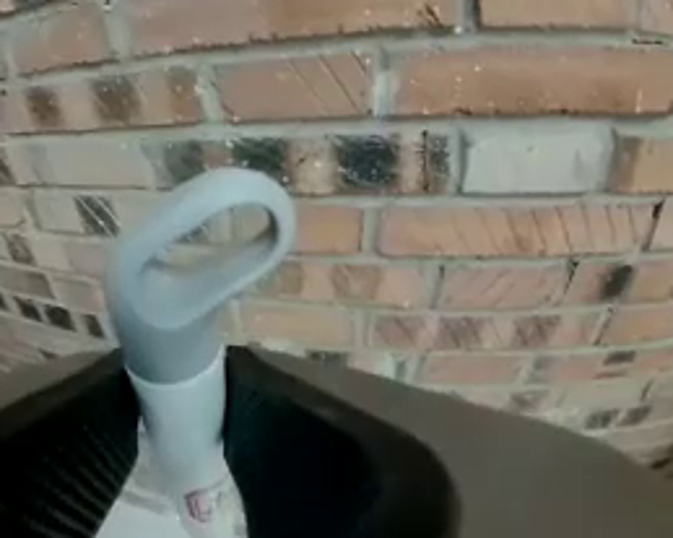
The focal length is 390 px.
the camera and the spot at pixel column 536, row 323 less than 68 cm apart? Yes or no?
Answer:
Yes.
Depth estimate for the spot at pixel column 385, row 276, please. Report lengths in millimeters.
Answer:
Roughly 368 mm.
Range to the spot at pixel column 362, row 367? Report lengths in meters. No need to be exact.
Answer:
Roughly 0.45 m.
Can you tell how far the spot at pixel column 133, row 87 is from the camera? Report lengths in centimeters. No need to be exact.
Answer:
Roughly 25 cm.
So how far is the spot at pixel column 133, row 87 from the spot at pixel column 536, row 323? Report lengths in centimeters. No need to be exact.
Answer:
Roughly 43 cm.
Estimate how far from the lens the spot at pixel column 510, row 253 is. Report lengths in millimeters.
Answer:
Roughly 348 mm.
